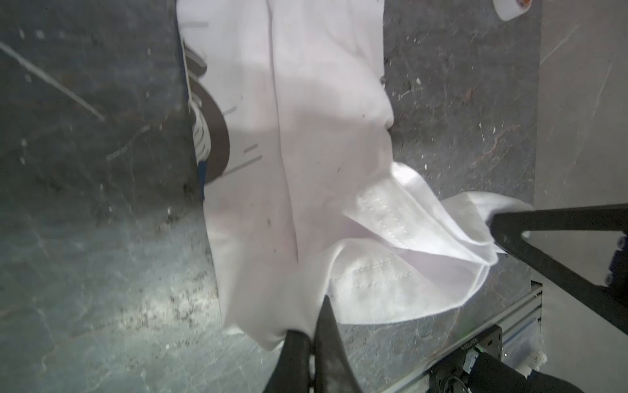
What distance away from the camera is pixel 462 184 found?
1.122 feet

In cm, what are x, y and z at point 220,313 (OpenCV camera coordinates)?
(-7.7, 9.6, 18.1)

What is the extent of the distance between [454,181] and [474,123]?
0.10 m

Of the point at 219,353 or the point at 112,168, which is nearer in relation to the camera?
the point at 112,168

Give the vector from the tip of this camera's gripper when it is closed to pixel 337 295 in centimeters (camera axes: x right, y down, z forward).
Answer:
(1.2, -0.3, 1.1)

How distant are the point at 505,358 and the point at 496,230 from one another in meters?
0.48

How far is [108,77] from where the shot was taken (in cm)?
14.3

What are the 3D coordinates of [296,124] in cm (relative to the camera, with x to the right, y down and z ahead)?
(-1.4, -5.2, 19.3)

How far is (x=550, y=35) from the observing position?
19.09 inches

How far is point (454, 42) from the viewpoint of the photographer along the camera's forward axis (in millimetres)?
317

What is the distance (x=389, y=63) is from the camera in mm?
258

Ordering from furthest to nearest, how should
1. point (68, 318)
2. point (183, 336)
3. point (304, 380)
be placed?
1. point (183, 336)
2. point (68, 318)
3. point (304, 380)

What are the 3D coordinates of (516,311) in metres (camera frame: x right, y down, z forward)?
(0.421, 0.238, 0.453)

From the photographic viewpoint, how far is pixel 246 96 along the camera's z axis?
0.593 feet

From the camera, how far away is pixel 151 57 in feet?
0.50

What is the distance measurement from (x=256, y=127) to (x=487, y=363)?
45.8cm

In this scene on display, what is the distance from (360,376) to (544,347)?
0.58 meters

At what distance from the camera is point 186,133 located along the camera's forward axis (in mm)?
164

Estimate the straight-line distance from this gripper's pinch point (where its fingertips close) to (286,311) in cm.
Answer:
2.1

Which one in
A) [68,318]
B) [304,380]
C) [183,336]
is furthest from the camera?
[183,336]

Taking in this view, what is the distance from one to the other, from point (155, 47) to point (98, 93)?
0.153ft

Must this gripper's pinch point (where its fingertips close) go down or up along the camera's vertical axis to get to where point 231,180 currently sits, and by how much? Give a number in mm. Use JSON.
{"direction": "up", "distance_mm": 57}

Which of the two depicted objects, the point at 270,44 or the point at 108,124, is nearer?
the point at 108,124

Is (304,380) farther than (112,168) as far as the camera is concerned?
No

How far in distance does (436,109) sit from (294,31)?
0.22 m

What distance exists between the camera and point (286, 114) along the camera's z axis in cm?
19.0

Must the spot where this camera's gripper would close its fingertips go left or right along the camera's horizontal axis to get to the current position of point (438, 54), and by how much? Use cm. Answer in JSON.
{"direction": "right", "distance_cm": 17.3}
